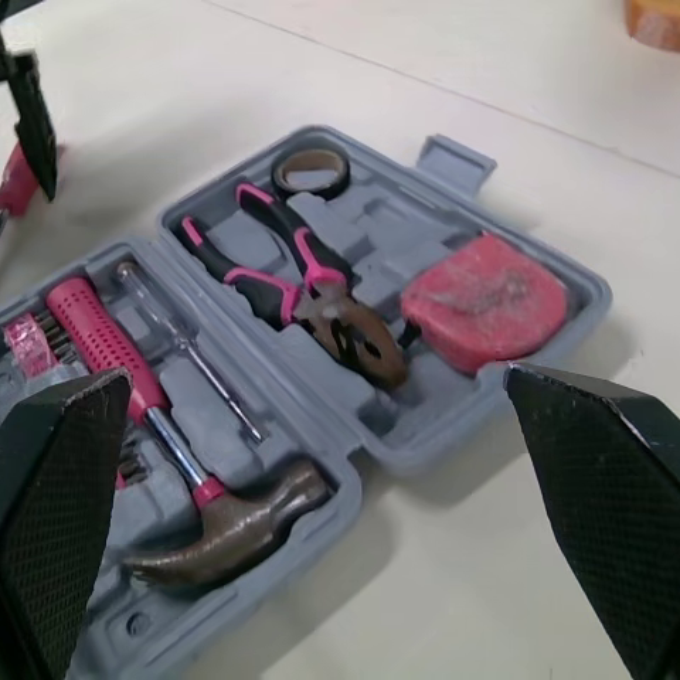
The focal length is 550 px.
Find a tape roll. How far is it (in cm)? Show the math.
Pixel: (318, 166)
Endpoints: (272, 170), (349, 170)
Size in pixels = 349 - 272 = 77 px
Physical size: about 4.3 cm
Distance = focal length * physical size / size in pixels = 550 * 4.3 / 77 = 30.7 cm
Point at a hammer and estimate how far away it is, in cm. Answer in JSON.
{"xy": [242, 530], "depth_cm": 18.7}
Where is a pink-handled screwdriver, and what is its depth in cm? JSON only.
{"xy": [19, 184], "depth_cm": 36.4}
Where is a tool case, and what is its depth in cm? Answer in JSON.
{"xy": [400, 218], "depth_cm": 27.9}
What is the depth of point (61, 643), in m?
0.069
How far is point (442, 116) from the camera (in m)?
0.350
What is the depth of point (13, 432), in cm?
7.0
